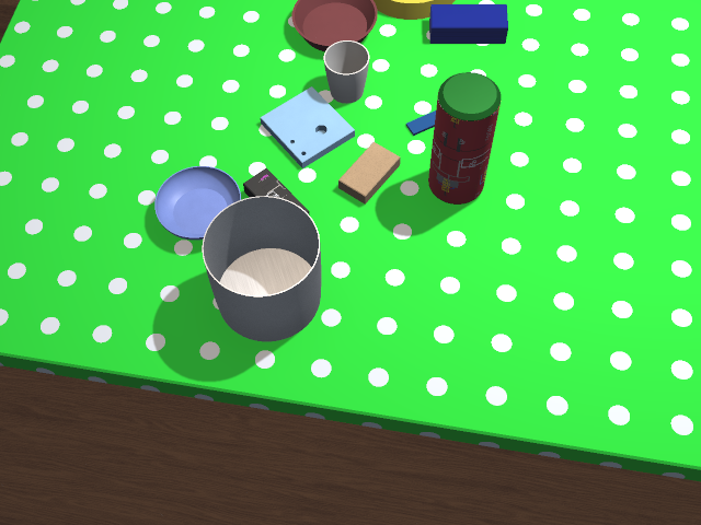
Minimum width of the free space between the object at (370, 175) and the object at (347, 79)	6.2 centimeters
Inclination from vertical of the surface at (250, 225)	1°
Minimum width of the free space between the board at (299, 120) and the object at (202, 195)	6.8 centimeters
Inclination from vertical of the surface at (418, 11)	0°
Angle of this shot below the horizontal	60°
